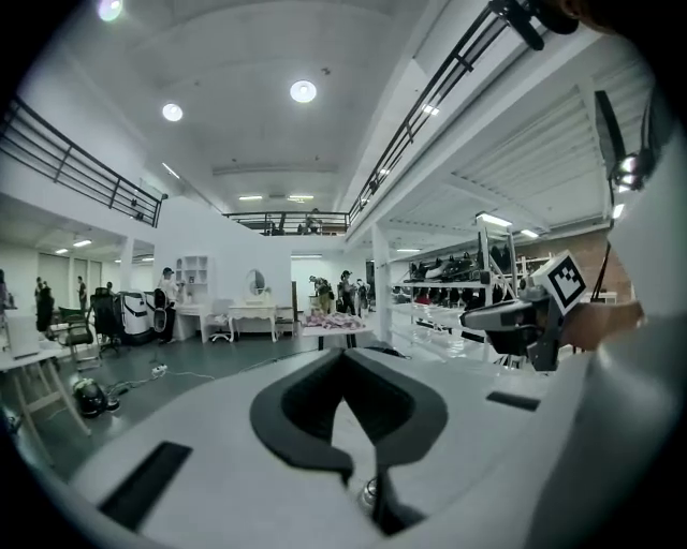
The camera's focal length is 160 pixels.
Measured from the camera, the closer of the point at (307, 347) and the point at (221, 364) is the point at (221, 364).
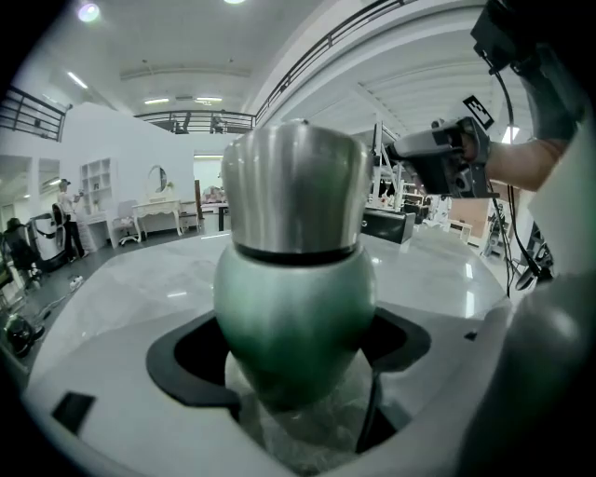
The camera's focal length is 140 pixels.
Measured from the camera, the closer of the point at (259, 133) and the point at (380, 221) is the point at (259, 133).
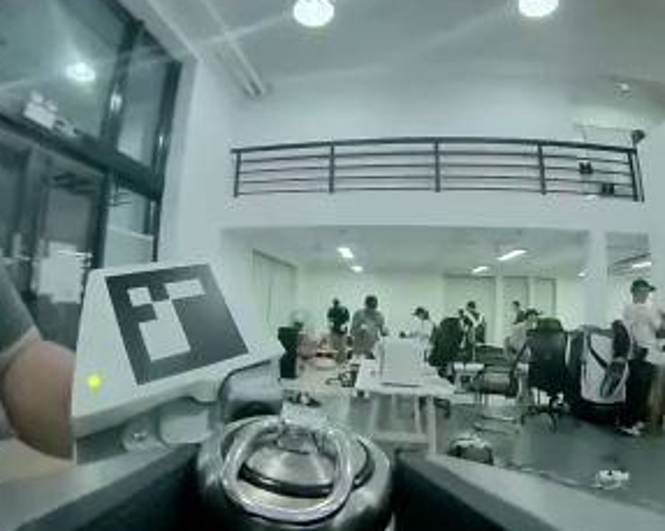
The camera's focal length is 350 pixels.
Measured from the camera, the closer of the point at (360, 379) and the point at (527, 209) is the point at (360, 379).
